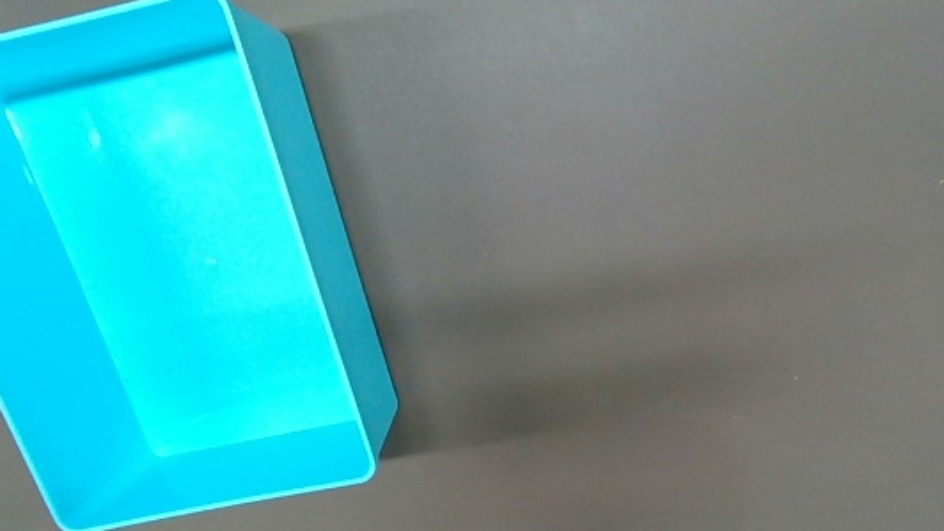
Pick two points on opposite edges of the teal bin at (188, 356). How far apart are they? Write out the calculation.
Actual size: about 32.4 cm
Edge pixels: (100, 11), (221, 505)
Size in pixels = sqrt((221 - 100)^2 + (505 - 11)^2) = 509 px
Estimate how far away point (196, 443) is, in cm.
58.2
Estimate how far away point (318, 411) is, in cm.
57.2
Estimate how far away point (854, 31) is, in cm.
47.8
